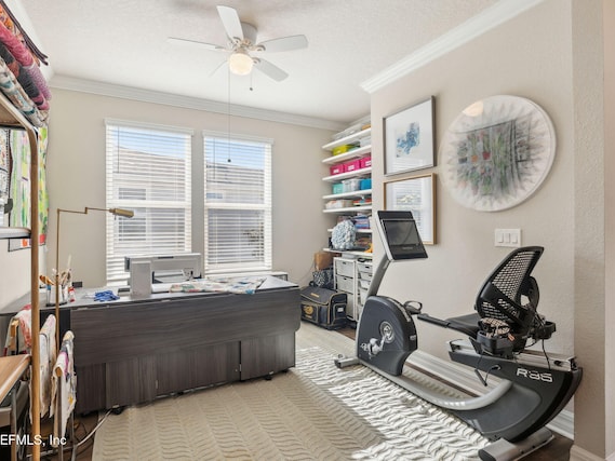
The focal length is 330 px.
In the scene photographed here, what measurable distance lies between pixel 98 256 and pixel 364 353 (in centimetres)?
288

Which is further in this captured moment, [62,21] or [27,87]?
[62,21]

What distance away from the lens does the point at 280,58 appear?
2994 mm

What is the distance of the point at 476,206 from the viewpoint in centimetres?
249

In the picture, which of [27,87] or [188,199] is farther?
[188,199]

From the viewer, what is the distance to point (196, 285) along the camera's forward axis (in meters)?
2.52

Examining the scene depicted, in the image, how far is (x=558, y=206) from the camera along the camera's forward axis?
6.76 feet

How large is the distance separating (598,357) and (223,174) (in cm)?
377

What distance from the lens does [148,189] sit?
3.72 meters

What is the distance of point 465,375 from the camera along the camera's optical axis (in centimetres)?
257

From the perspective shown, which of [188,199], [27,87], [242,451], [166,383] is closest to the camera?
[27,87]

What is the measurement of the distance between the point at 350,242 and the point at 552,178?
2.41 metres

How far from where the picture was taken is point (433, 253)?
2824 millimetres

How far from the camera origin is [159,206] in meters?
3.77

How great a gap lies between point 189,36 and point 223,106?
4.82 feet

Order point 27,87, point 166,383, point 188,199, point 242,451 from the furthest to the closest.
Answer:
point 188,199
point 166,383
point 242,451
point 27,87

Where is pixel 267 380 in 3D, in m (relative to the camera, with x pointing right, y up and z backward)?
(-0.32, -1.20, -2.64)

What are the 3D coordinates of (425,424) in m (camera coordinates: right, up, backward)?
(0.73, -1.22, -2.10)

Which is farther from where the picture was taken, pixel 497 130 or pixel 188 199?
pixel 188 199

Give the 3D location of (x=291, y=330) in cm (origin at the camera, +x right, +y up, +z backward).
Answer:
(-14, -83, -272)

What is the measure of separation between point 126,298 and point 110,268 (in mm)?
1574

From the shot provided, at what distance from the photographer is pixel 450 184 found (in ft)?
8.81

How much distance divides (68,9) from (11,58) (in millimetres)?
1829
